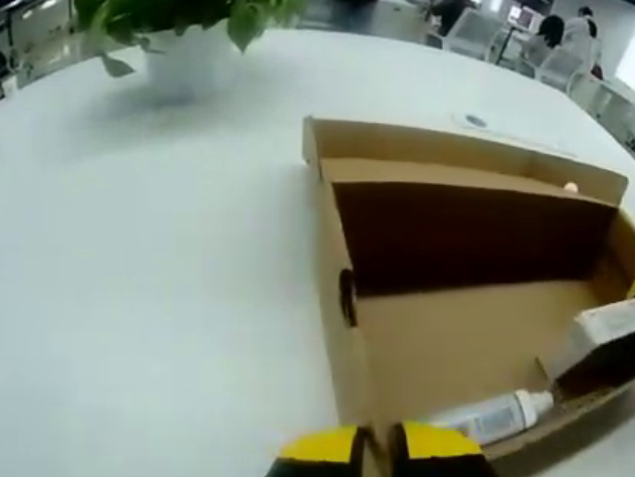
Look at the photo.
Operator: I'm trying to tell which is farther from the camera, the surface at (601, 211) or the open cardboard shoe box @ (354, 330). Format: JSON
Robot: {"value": "surface at (601, 211)"}
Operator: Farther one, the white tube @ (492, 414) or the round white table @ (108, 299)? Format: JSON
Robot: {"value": "round white table"}
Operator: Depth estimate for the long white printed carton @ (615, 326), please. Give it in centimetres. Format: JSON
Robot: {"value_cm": 14.5}
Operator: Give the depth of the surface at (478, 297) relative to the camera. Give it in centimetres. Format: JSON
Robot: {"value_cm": 23.7}
